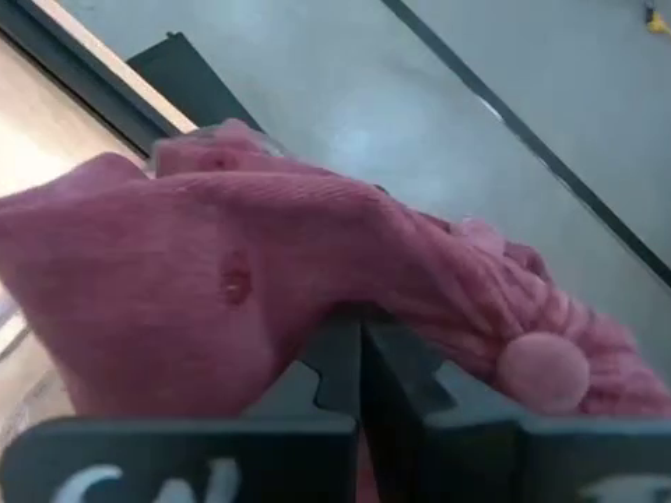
**Question:** Relative to the camera, is the point at (x=309, y=224) nearer than the point at (x=607, y=266)?
**Answer:** yes

**Question:** What depth does the camera see the hat @ (x=210, y=266) at?
**Answer:** approximately 0.10 m

**Question:** Is the point at (x=635, y=303) at a shallower depth than the point at (x=330, y=73)?
**Answer:** no

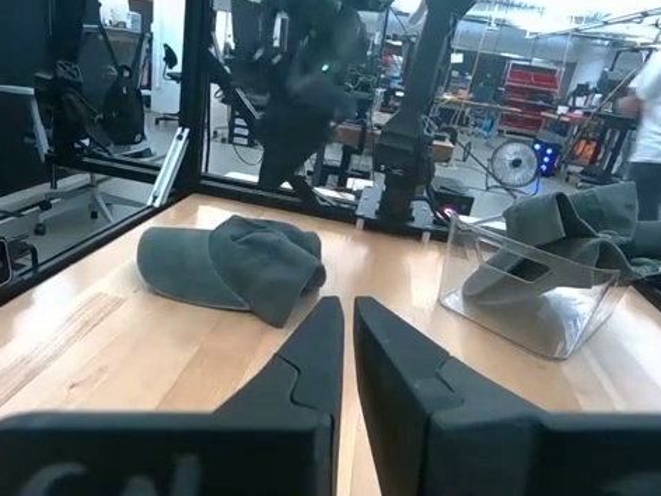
**Question:** Relative to the camera, is the point at (x=535, y=280) nearer than the point at (x=401, y=470)?
**Answer:** no

**Question:** What depth does the camera see the point at (x=284, y=105) at?
**Answer:** approximately 0.45 m

**Question:** Is the point at (x=308, y=45) at a shallower depth than the point at (x=430, y=304)?
**Answer:** yes

